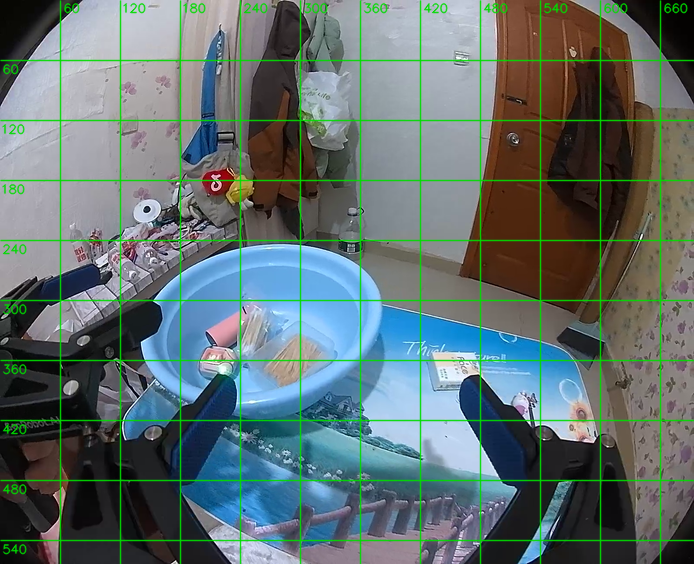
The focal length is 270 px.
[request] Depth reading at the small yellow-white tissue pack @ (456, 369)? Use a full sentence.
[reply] The distance from the camera to the small yellow-white tissue pack @ (456, 369) is 0.289 metres.
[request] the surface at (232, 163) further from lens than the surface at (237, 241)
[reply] no
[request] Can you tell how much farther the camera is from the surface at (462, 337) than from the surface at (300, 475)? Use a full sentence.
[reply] Compared with the surface at (300, 475), the surface at (462, 337) is farther from the lens by 0.168 metres.
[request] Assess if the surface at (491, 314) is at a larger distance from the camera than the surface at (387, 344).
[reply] yes
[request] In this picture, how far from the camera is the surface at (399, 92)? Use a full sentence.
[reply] Looking through the camera, the surface at (399, 92) is about 1.117 metres away.
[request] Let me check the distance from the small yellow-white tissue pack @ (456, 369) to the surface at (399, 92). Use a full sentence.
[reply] The surface at (399, 92) lies at a distance from the small yellow-white tissue pack @ (456, 369) of about 1.477 metres.
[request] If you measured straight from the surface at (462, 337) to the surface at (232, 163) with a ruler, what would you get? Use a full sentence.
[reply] Between the surface at (462, 337) and the surface at (232, 163), the distance is 0.984 metres.
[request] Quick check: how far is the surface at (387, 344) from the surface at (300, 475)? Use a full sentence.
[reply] From the surface at (387, 344) to the surface at (300, 475) it is 0.205 metres.
